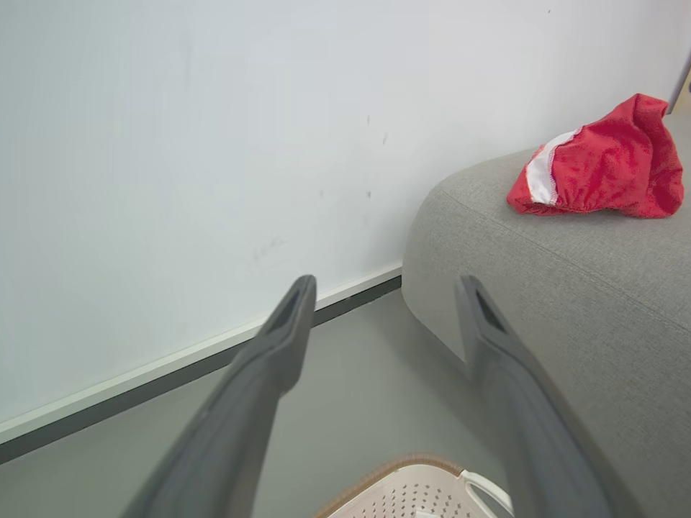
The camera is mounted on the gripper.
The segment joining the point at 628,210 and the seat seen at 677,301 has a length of 12 cm.
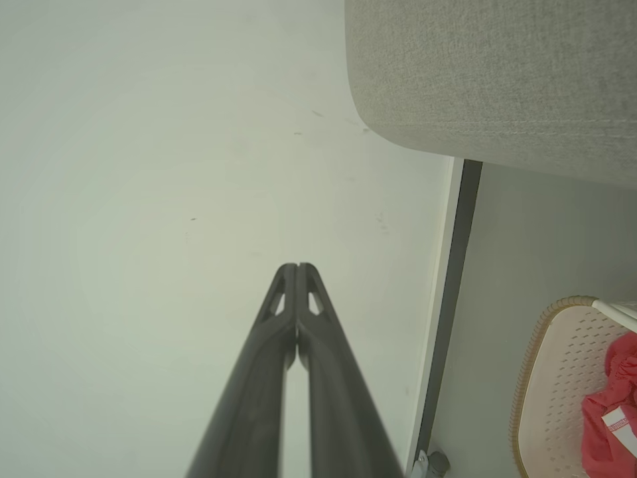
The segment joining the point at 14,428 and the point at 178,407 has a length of 41 cm.
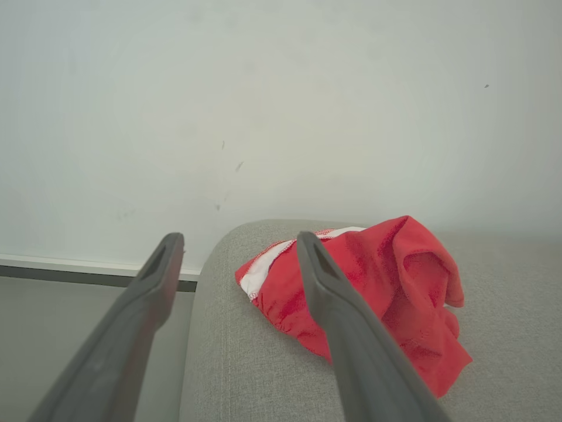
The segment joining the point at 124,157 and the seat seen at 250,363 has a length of 43 cm.
